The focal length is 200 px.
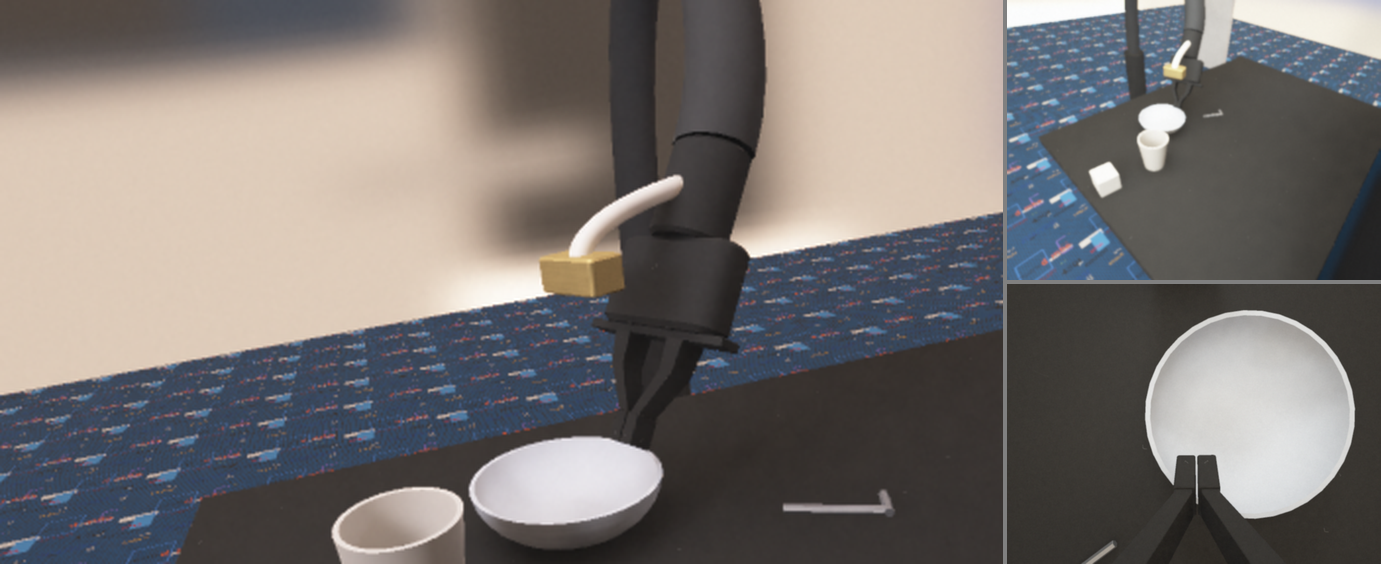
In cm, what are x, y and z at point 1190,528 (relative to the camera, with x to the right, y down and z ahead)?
(-0.3, 8.4, 16.0)

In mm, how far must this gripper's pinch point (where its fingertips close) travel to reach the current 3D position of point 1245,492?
55

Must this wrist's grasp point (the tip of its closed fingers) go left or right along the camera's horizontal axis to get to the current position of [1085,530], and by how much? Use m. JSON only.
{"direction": "left", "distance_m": 0.088}

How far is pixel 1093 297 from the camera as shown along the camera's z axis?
6.49 inches

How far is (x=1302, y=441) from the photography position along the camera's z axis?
0.485 feet

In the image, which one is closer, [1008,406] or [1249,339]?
[1249,339]

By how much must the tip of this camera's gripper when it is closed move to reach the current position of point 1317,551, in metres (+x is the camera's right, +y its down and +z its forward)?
(0.096, 0.077, 0.053)

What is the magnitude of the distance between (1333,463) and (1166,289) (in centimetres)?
17.8

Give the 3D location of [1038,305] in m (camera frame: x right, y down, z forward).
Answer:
(-0.128, -0.098, 0.165)

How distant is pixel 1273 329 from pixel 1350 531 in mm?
166

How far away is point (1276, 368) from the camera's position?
0.498ft

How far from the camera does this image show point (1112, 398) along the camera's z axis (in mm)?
163

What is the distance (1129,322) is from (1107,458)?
0.11 metres

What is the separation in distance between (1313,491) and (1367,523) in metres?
0.08

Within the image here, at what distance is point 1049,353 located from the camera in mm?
165

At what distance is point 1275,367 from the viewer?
0.15 metres

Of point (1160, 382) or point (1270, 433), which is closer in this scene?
point (1160, 382)

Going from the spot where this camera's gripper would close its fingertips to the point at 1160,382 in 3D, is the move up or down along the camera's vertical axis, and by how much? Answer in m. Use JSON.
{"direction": "up", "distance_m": 0.052}

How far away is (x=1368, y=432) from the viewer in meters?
0.16

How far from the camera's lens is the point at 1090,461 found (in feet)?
0.53

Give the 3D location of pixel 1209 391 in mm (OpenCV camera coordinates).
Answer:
(12, -26, 158)

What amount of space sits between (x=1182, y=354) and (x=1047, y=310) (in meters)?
0.12

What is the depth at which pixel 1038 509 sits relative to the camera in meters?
0.16

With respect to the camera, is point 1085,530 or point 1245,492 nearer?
point 1245,492

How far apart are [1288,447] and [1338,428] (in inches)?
1.34
